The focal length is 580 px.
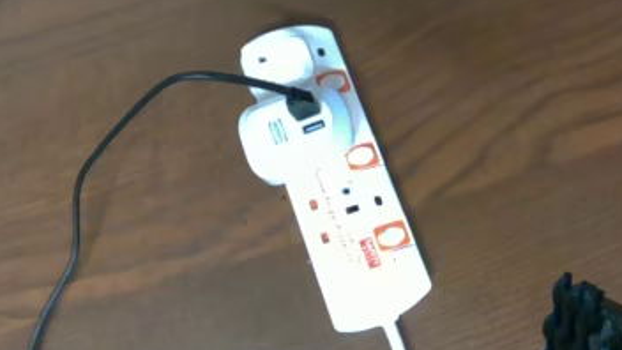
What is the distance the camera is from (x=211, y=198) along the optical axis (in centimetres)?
40.7

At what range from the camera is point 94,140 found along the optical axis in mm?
425

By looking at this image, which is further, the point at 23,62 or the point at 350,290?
the point at 23,62

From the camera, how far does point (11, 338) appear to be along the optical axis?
0.40 meters

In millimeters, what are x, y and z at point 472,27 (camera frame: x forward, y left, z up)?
(415, -112, 104)

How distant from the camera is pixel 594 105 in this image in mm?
396

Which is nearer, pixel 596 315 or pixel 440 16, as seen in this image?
pixel 596 315

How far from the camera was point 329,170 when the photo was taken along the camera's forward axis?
37.6cm

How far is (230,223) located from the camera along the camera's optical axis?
0.40 metres

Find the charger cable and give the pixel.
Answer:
[76, 191]

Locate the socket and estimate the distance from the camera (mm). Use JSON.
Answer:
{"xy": [340, 207], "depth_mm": 371}

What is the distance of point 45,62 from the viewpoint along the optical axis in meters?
0.44

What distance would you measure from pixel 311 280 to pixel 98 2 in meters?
0.28

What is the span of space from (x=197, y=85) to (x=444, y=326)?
0.784 ft

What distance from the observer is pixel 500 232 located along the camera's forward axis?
1.266 feet

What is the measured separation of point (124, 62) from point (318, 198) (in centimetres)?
19.3

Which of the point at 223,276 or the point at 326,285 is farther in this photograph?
the point at 223,276

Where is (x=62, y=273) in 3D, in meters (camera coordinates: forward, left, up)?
(0.407, 0.183, -0.073)

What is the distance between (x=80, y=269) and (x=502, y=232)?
292 mm
